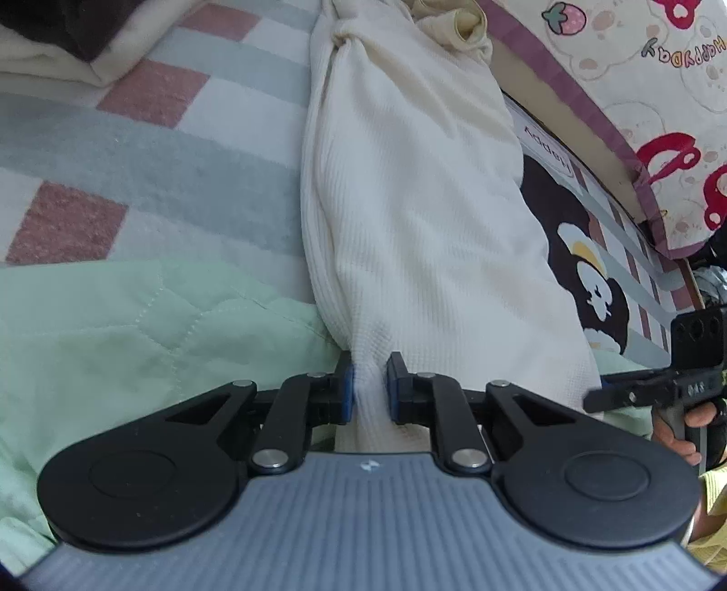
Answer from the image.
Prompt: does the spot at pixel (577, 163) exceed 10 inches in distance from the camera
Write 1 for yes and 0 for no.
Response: 1

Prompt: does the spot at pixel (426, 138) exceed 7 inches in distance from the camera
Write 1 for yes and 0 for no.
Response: 1

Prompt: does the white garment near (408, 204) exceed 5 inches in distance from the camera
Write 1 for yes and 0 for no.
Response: 1

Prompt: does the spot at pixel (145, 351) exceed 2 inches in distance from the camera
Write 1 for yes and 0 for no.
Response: 1

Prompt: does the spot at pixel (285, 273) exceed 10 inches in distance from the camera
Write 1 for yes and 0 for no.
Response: 0

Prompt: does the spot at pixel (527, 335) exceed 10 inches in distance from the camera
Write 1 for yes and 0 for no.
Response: 0

